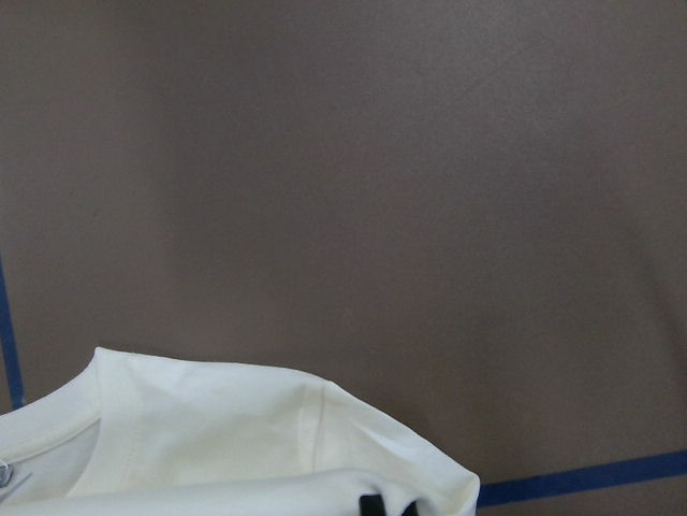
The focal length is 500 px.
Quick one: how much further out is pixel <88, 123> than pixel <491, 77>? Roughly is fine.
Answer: roughly 2 inches
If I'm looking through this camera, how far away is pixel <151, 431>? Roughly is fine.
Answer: roughly 10 inches
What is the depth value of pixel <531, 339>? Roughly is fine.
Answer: roughly 9 inches
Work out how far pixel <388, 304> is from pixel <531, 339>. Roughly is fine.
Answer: roughly 3 inches
